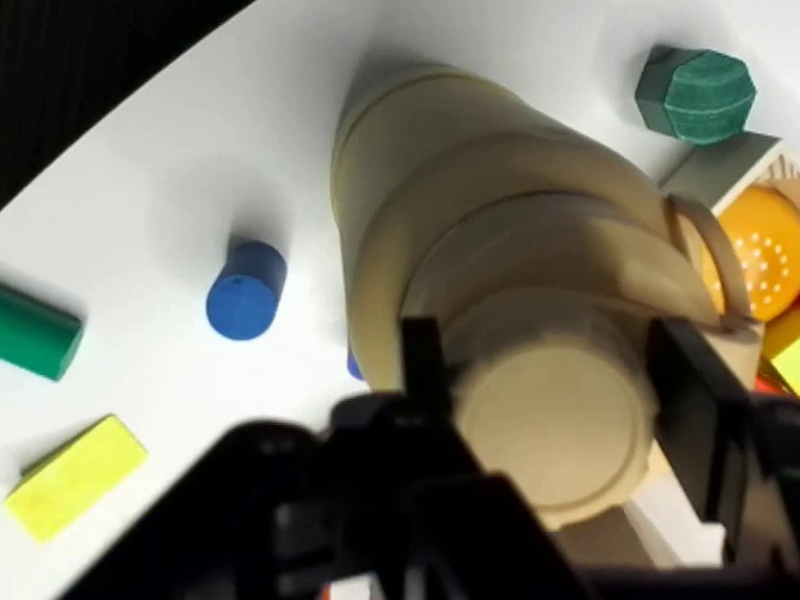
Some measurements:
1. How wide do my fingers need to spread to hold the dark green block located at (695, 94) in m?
0.050
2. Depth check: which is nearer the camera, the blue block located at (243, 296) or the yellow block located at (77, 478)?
blue block
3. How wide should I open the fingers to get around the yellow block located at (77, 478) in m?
0.033
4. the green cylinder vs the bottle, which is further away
green cylinder
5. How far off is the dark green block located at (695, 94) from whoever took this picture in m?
0.370
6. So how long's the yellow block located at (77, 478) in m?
0.068
